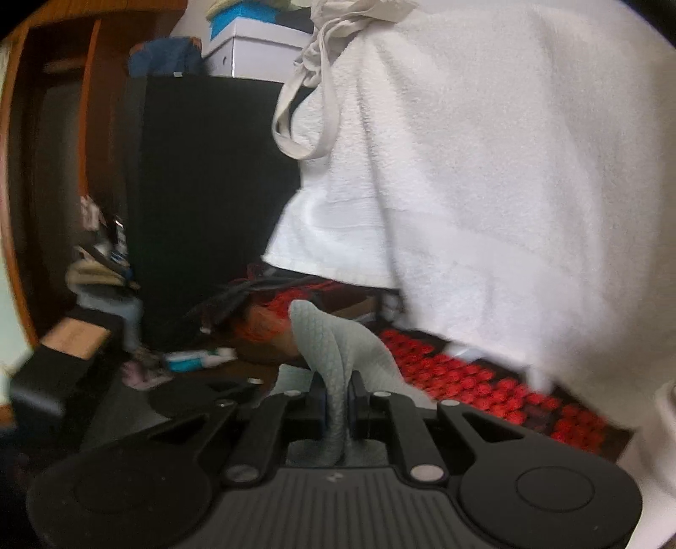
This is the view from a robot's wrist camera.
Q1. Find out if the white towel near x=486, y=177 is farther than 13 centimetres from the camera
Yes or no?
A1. yes

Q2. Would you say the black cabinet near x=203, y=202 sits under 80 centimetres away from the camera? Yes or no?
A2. yes

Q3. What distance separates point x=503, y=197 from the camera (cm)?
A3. 27.3 centimetres

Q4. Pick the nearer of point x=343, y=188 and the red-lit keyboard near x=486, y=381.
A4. the red-lit keyboard near x=486, y=381

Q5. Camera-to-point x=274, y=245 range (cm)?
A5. 41.8 centimetres

